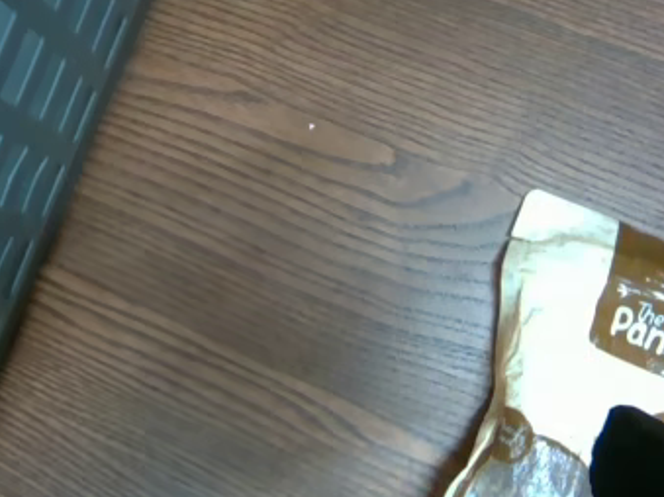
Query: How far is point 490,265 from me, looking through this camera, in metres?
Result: 0.315 metres from the camera.
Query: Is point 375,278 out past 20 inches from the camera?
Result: no
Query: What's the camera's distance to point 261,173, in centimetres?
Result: About 32.1 centimetres from the camera.
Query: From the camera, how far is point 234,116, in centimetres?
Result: It's about 32.3 centimetres away.
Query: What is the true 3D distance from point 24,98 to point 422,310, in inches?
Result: Best guess: 7.9 inches.
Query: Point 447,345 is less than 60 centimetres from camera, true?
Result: yes
